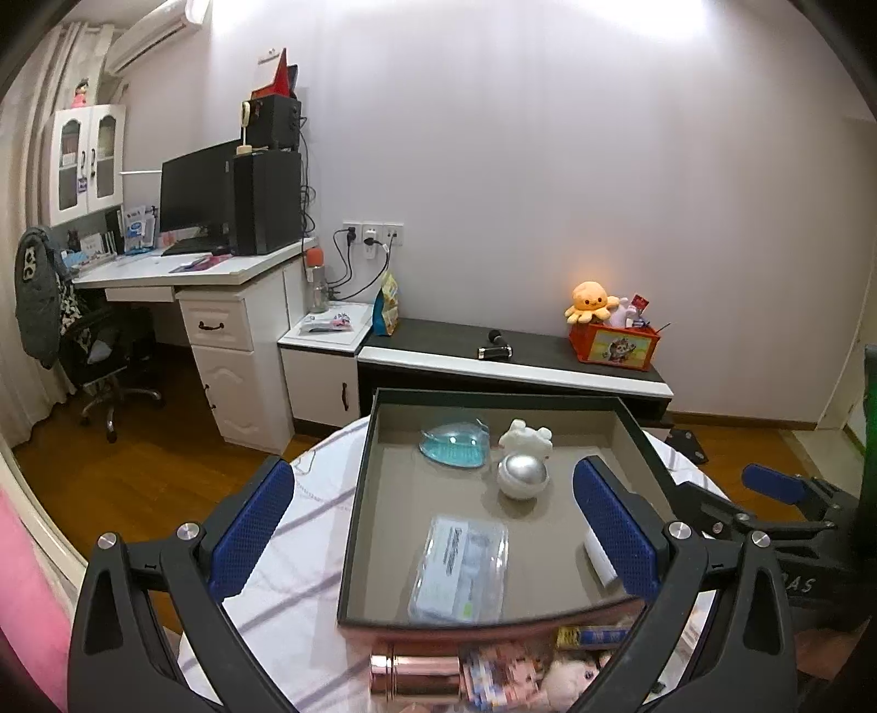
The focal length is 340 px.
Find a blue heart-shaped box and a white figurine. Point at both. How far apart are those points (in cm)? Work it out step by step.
Blue heart-shaped box: at (454, 446), depth: about 33.0 cm
White figurine: at (527, 437), depth: about 29.7 cm
Gap across the image: about 6.7 cm
Depth gap = 33.0 - 29.7 = 3.3 cm
Total distance = sqrt(gap across the image^2 + depth gap^2) = sqrt(6.7^2 + 3.3^2) = 7.5 cm
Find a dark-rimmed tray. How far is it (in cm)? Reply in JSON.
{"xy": [626, 421], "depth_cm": 32.9}
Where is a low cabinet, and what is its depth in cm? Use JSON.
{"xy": [516, 362], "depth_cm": 114.6}
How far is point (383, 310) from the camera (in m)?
1.21
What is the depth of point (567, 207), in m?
1.12
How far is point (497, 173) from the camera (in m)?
1.10
